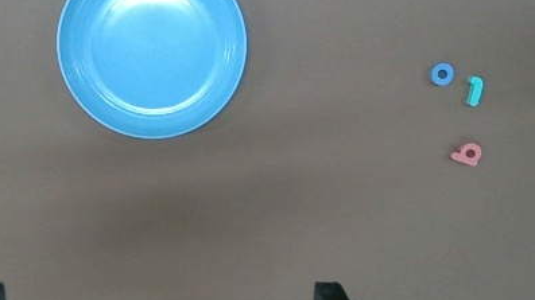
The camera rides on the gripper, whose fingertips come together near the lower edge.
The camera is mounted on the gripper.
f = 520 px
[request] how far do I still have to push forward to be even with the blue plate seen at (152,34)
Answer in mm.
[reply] 408 mm
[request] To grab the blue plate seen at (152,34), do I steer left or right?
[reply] left
